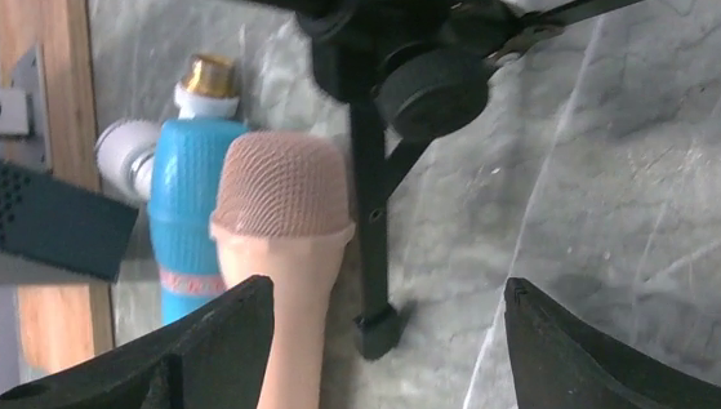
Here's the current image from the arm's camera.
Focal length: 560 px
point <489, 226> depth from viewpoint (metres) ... 0.165
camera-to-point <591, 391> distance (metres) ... 0.075
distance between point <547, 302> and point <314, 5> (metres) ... 0.076
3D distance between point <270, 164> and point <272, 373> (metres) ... 0.074
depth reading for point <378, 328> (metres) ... 0.184
